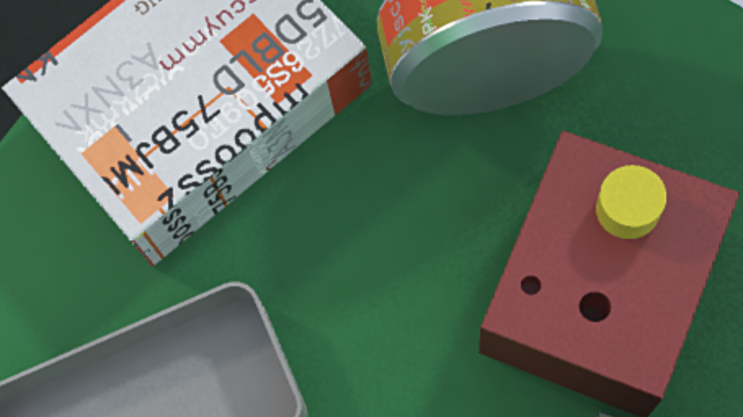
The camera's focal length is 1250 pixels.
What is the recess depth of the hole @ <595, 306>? 2 centimetres
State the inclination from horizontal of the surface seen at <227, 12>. 0 deg
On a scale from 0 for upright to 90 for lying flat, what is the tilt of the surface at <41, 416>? 90 deg
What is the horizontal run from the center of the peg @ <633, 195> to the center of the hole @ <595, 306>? 4 centimetres
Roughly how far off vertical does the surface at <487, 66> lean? 0 deg
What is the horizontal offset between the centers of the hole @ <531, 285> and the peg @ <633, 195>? 5 centimetres
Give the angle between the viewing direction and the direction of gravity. 20 deg
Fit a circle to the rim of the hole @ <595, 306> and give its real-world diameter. 1 centimetre
